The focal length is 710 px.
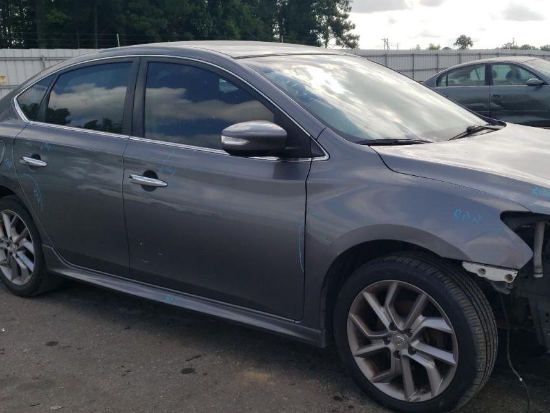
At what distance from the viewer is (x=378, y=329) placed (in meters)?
3.33

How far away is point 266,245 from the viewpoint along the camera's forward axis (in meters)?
3.59

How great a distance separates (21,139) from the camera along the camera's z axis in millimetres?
4953

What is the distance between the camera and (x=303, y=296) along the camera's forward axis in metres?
3.52

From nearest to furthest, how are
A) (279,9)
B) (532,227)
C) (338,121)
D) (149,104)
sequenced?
(532,227)
(338,121)
(149,104)
(279,9)

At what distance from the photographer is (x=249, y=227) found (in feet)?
11.9

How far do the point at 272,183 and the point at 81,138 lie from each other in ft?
5.16

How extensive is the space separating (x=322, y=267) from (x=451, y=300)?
2.20 feet

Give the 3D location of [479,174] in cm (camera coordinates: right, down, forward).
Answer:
(91, -14, 311)

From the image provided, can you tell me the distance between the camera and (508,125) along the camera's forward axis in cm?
451

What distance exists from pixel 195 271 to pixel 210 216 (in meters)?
0.36

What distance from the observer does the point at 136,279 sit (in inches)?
170

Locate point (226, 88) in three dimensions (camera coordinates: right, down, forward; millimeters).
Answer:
(-261, -639, 3906)

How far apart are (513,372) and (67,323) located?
2.87 m

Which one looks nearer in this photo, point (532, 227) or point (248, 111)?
point (532, 227)

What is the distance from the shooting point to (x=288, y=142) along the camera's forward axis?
11.7ft

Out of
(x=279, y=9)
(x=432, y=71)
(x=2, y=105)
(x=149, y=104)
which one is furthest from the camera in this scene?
(x=279, y=9)

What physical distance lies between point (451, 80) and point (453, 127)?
32.3ft

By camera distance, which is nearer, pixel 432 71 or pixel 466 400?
pixel 466 400

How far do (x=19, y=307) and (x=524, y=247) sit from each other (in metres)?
3.63

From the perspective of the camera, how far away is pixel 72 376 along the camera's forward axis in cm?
392

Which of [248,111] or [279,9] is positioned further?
[279,9]

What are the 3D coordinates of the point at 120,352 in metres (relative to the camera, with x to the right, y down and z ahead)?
(-0.91, 0.86, 4.21)
